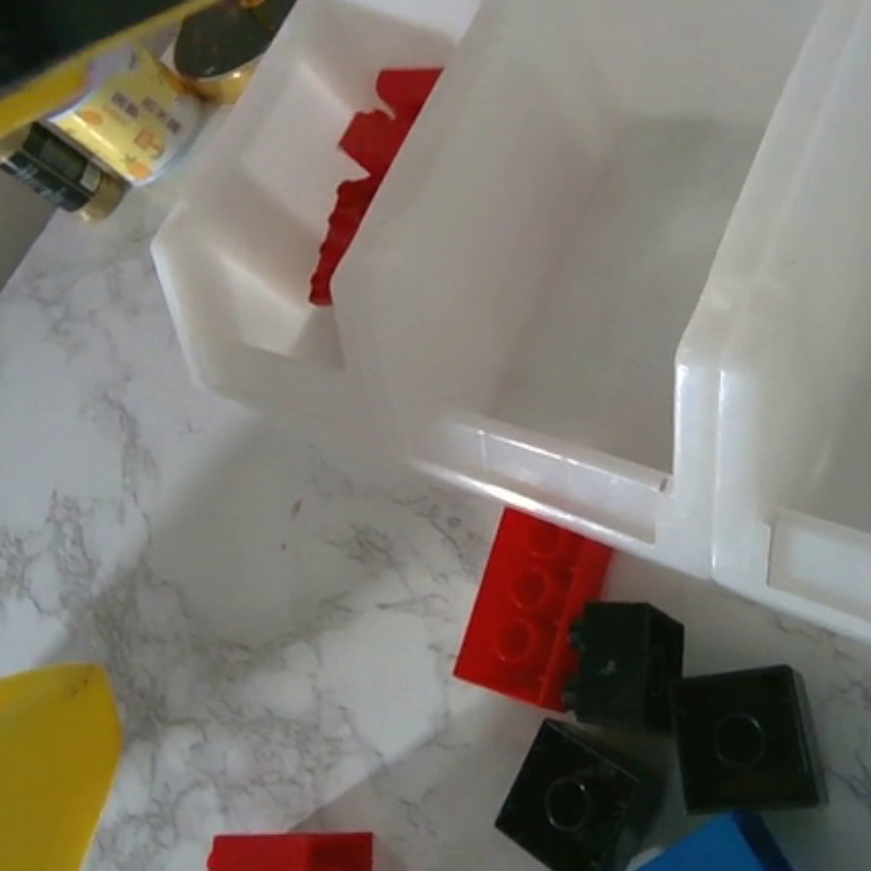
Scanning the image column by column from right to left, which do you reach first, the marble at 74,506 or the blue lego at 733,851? the blue lego
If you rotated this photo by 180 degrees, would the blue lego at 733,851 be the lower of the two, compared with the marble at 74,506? no
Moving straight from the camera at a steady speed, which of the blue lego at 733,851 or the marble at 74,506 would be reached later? the marble
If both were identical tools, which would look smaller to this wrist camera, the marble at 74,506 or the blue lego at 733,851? the marble
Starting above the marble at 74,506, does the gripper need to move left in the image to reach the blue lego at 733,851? no
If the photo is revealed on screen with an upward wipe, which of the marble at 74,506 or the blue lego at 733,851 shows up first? the blue lego
